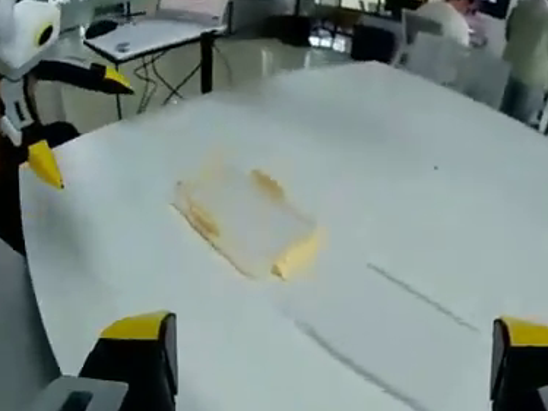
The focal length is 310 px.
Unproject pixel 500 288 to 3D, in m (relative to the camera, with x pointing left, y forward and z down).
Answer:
(-0.264, 0.288, 0.107)

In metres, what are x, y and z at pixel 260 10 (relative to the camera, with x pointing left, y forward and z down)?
(0.342, 4.410, -3.185)

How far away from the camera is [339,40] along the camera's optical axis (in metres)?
4.29

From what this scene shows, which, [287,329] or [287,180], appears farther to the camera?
[287,180]

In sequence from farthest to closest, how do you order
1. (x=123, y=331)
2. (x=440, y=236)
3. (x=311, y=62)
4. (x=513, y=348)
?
(x=311, y=62)
(x=440, y=236)
(x=123, y=331)
(x=513, y=348)

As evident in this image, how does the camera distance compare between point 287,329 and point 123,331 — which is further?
point 287,329

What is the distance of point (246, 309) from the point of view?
28.0 centimetres

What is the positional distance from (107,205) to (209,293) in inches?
7.83

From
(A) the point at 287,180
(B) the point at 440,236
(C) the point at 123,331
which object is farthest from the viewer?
(A) the point at 287,180

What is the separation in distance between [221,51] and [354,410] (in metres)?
4.21

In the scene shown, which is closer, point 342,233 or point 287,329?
point 287,329

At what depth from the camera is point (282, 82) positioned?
76.6cm

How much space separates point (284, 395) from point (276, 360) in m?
0.03

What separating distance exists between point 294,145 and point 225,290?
295 millimetres

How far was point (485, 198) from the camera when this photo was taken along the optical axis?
0.42 metres

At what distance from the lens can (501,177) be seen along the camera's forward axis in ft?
1.57

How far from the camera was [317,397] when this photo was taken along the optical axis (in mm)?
216

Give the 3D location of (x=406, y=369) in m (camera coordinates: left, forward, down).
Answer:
(-0.111, 0.229, 0.149)

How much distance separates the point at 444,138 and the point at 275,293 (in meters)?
0.52

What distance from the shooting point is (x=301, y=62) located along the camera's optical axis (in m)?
3.58

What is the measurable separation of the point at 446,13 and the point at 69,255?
258.0 centimetres

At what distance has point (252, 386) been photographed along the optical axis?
0.22 metres

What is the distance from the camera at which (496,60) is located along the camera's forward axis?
3.248 ft
